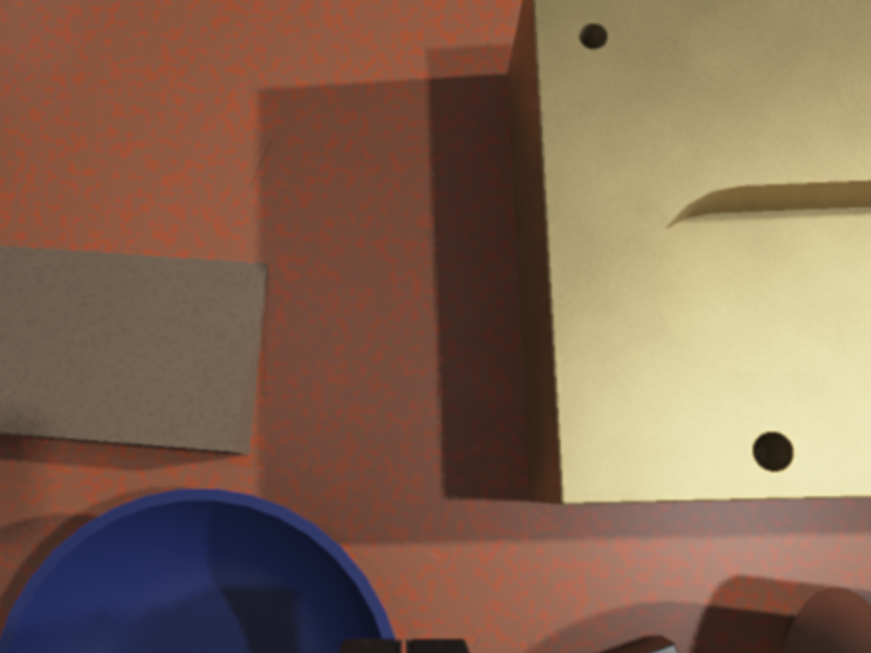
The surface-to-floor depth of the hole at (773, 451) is 14 millimetres.
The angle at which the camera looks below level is 78°.
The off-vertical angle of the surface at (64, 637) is 38°.
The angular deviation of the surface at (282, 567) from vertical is 47°.
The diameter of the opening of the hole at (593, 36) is 7 millimetres.
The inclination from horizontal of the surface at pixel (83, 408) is 20°.
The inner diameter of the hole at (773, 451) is 9 millimetres.
